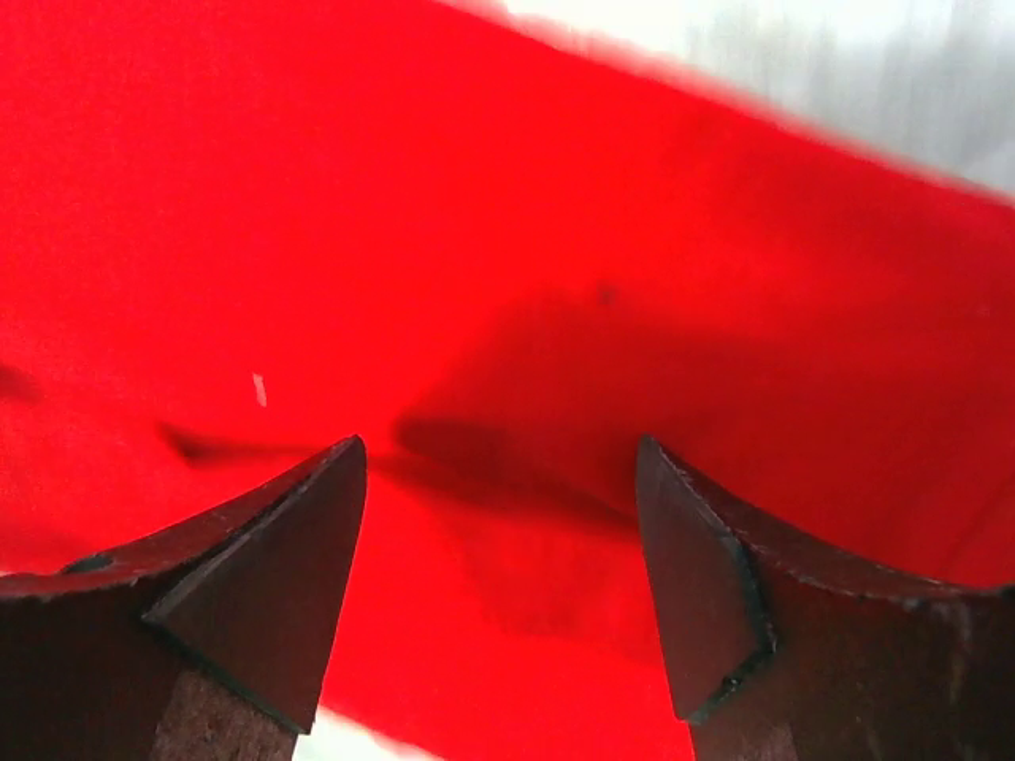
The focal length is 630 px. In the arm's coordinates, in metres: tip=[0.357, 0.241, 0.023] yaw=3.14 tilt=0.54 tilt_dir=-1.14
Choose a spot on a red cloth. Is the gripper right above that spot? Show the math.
Red cloth: at (487, 252)
Where the gripper would land: (504, 443)
Offset right in the picture ≈ -0.003 m
Offset up in the picture ≈ 0.047 m
Picture right, in the arm's axes = (cos(yaw), sin(yaw)) = (cos(3.14), sin(3.14)) = (-1.000, 0.002)
Picture up, in the arm's axes = (-sin(yaw), cos(yaw)) = (-0.002, -1.000)
Move = offset right · picture right + offset up · picture up = -0.003 · (-1.000, 0.002) + 0.047 · (-0.002, -1.000) = (0.003, -0.047) m
New position = tip + move = (0.357, 0.241) + (0.003, -0.047) = (0.360, 0.194) m
Distance to move = √(0.003² + (-0.047)²) = 0.047 m
Lined up (within 0.02 m)? 0.047 ≥ 0.02, so no
